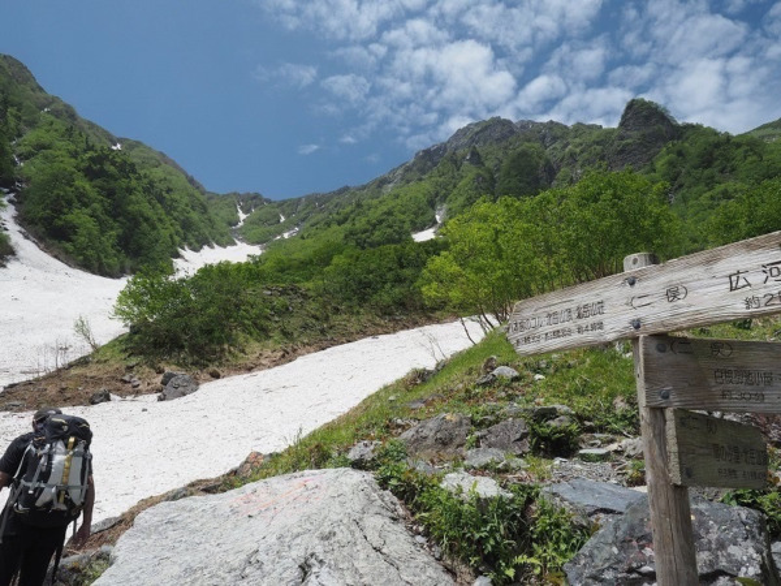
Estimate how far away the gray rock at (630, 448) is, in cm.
649.2
